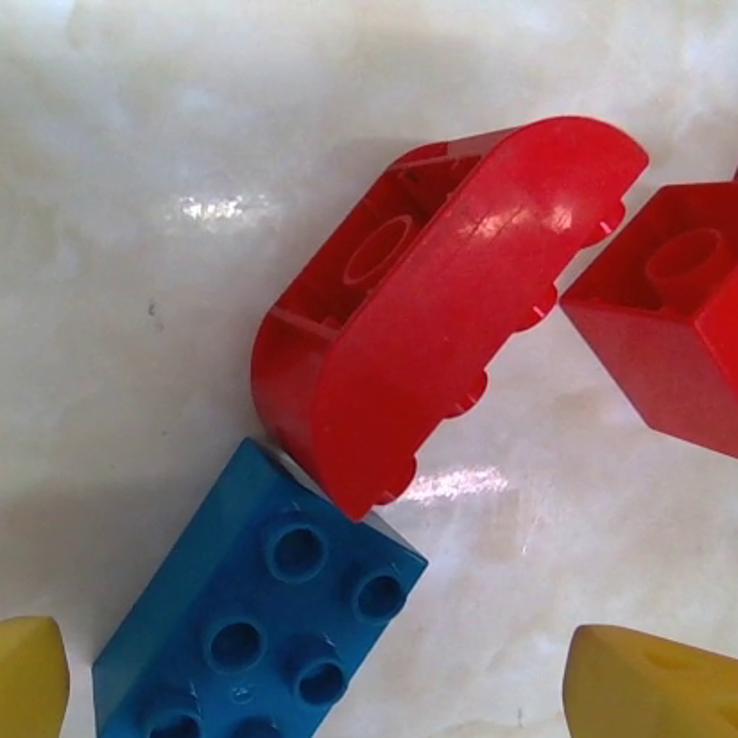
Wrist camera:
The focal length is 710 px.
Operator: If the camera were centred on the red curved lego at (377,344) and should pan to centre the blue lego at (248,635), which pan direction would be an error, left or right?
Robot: right
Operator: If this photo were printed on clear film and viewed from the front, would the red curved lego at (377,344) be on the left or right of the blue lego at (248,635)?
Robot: right
